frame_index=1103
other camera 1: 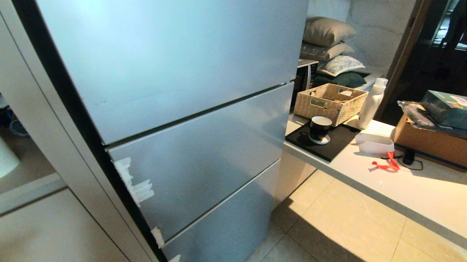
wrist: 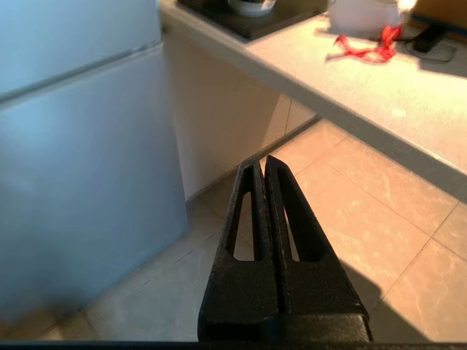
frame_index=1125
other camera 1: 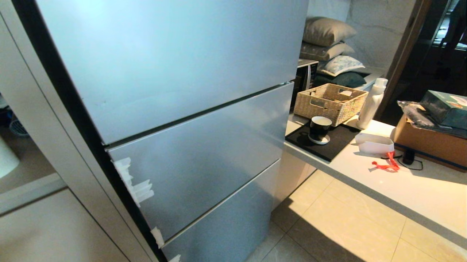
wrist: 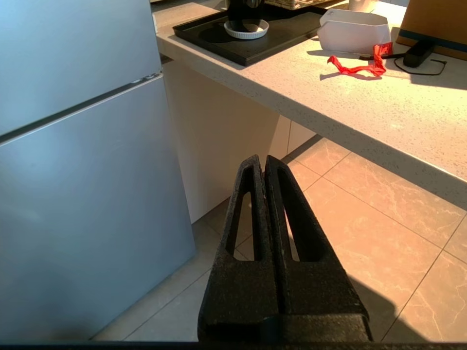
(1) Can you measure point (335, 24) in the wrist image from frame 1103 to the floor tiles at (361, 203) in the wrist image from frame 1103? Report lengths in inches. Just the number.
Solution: 37
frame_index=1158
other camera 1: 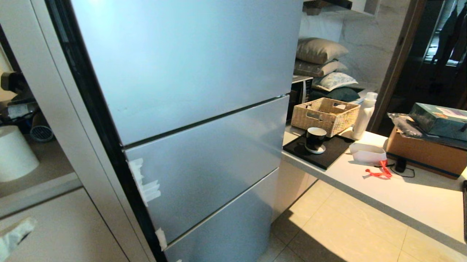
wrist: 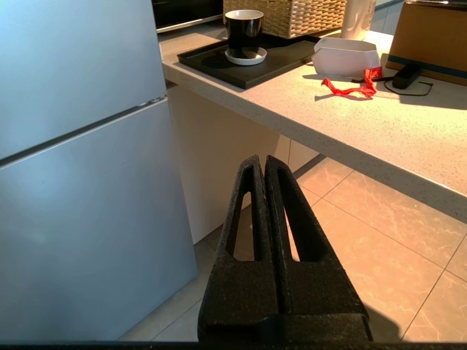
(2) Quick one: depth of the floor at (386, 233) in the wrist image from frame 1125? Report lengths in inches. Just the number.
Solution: 52
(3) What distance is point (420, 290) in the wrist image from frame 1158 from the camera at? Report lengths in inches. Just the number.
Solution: 47
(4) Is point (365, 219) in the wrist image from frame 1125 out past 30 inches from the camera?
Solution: yes
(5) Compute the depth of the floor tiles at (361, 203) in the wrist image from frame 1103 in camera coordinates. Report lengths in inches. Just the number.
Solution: 55
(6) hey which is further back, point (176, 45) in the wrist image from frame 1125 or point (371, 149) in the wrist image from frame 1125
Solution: point (176, 45) in the wrist image from frame 1125
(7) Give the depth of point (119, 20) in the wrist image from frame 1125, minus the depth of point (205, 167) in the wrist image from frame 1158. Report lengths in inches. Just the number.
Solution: -20
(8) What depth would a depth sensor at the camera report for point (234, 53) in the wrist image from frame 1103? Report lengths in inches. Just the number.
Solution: 24
